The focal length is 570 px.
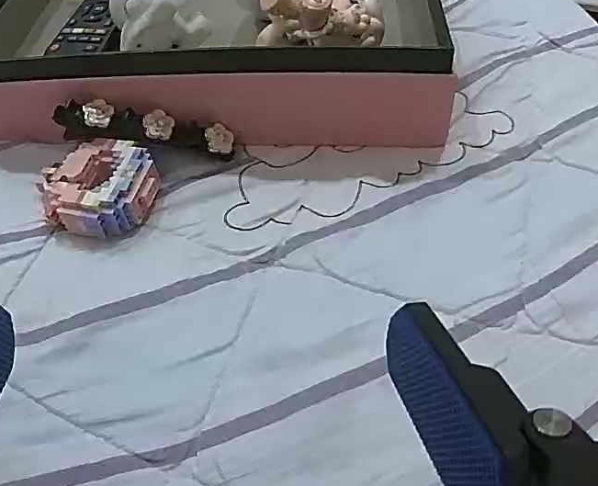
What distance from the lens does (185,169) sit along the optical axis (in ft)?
0.92

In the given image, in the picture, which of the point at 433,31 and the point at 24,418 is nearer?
the point at 24,418

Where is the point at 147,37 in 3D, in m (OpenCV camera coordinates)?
(-0.083, -0.114, 0.292)

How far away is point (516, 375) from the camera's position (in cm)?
21.0

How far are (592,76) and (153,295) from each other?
279 mm

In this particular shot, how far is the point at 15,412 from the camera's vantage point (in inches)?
8.06

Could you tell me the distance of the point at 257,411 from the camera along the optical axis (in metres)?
0.21

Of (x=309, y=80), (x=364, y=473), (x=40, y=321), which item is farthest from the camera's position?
(x=309, y=80)

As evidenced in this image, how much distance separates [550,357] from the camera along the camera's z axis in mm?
212

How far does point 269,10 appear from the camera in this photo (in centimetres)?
25.7

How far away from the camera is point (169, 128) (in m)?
0.27

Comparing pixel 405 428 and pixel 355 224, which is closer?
pixel 405 428

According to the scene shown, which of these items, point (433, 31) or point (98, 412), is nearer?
point (98, 412)

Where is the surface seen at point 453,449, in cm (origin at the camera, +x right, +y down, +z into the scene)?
(2.7, 3.5, 9.0)

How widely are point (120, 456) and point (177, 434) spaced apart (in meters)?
0.02

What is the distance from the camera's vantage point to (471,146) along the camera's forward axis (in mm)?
279

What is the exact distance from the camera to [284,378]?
214 millimetres

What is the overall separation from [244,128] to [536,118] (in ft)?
0.52

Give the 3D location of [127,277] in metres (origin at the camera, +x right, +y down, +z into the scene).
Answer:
(-0.075, 0.016, 0.243)

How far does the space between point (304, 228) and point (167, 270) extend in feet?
0.21

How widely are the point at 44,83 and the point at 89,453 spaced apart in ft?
0.60

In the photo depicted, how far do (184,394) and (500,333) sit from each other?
12.8cm

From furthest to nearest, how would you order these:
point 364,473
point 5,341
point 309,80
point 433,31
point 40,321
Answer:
point 433,31
point 309,80
point 40,321
point 364,473
point 5,341
